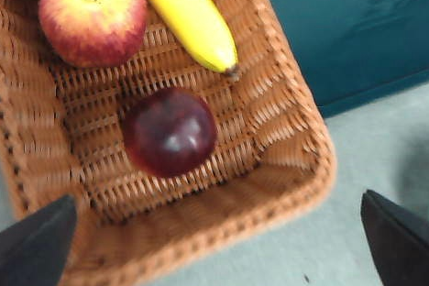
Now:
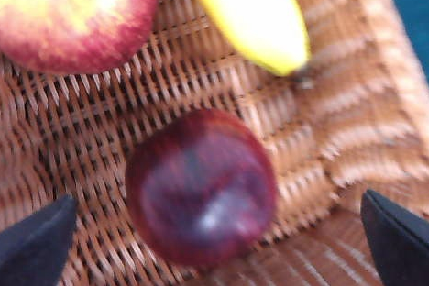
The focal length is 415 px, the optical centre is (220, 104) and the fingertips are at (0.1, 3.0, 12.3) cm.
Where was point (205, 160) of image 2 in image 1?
[173, 104]
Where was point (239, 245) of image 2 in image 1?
[192, 156]
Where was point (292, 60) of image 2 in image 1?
[227, 62]
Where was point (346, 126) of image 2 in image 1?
[261, 107]
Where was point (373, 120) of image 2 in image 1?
[275, 99]
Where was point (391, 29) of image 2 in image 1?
[281, 43]
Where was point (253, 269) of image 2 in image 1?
[202, 198]
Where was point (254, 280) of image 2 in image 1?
[202, 203]
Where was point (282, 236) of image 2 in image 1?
[223, 181]
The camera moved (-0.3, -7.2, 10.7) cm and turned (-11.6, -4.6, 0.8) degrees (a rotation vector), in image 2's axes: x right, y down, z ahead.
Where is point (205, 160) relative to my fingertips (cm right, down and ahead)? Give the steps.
Same point in image 1: (173, 104)
Lens distortion: small
With the camera's turn undone = (173, 104) rotated by (11.6, 4.6, -0.8) degrees = (205, 19)
Disparity in y = 19 - 160 = -141 px
Pixels from centre = 19 - 104 = -85 px
Depth = (focal length × move down - pixels from centre × move ahead) / disparity = (415 × (-7.2) - (-85) × 10.7) / (-141) = (-2988 - (-909.5)) / (-141) = -2078.5 / (-141) = 14.7 cm
Right of the camera = (x - centre x) × depth / focal length = (205 - 220) × 14.7 / 415 = -0.5 cm
Down from the camera = (y - centre y) × depth / focal length = (160 - 104) × 14.7 / 415 = 2.0 cm
From the fingertips = (right, down, depth) - fingertips = (-0.5, 2.0, 14.7) - (0.1, 3.0, 12.3) = (-0.6, -1.0, 2.4) cm
Between the fingers? no
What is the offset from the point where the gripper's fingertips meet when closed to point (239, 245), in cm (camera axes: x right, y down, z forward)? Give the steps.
Same point in image 1: (192, 156)
Lens distortion: small
With the camera's turn undone = (192, 156) rotated by (11.6, 4.6, -0.8) degrees = (226, 72)
Disparity in y = 72 - 245 = -173 px
Pixels from centre = 72 - 104 = -32 px
Depth = (focal length × move down - pixels from centre × move ahead) / disparity = (415 × (-7.2) - (-32) × 10.7) / (-173) = (-2988 - (-342.4)) / (-173) = -2645.6 / (-173) = 15.3 cm
Right of the camera = (x - centre x) × depth / focal length = (239 - 220) × 15.3 / 415 = 0.7 cm
Down from the camera = (y - centre y) × depth / focal length = (245 - 104) × 15.3 / 415 = 5.2 cm
From the fingertips = (right, down, depth) - fingertips = (0.7, 5.2, 15.3) - (0.1, 3.0, 12.3) = (0.6, 2.2, 3.0) cm
Between the fingers? no
